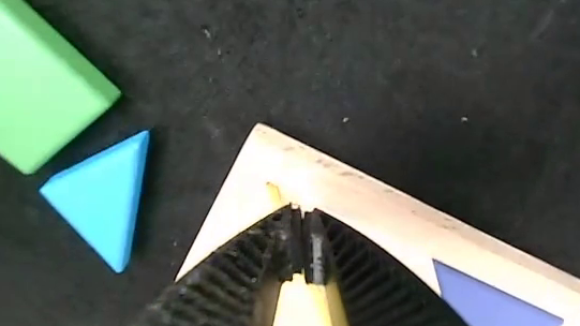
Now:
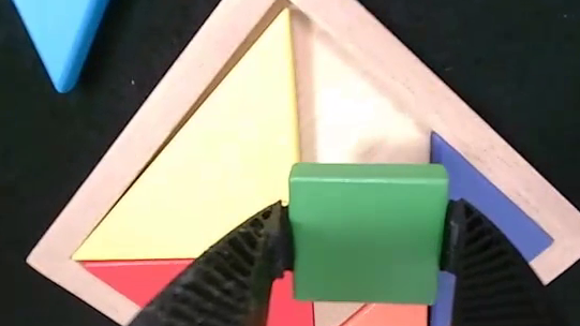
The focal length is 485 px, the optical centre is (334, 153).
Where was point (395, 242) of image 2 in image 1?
out of view
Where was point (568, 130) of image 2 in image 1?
[571, 234]
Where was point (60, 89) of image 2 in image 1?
[119, 268]
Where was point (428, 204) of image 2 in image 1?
out of view
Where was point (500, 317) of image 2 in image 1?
on the gripper
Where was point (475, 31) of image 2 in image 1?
[465, 170]
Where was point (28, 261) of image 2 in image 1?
out of view
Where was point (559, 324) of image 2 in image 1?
on the gripper
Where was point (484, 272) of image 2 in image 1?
on the gripper
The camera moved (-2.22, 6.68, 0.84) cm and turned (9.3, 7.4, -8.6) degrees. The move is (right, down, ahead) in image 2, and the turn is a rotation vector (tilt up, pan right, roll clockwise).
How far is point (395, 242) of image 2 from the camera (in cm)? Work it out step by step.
In image 1: out of view, so can't triangulate
Estimated depth ~ 12.5 cm
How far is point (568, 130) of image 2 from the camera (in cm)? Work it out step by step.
In image 1: (571, 234)
Lens distortion: small
Without the rotation = (571, 234) rotated by (-9.3, -7.4, 8.6) degrees = (486, 342)
Shift in y = 342 - 130 = 212 px
Pixels from centre = 342 - 153 = 189 px
Depth = (focal length * move down - pixels from centre * move ahead) / shift = (485 * 6.68 - 189 * 0.84) / 212 = (3239.8 - 158.76) / 212 = 3081.04 / 212 = 14.5 cm
